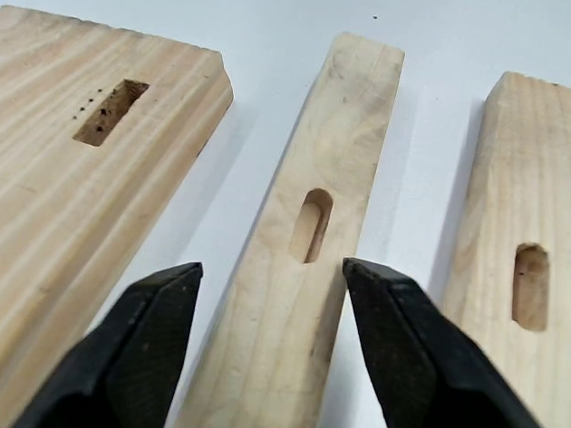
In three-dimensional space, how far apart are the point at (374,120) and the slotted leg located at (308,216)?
roughly 5.8 cm

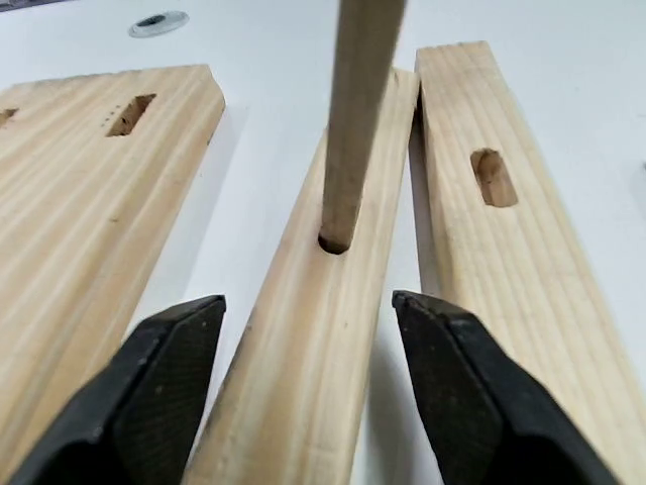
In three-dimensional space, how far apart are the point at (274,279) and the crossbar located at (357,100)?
roughly 5.9 cm

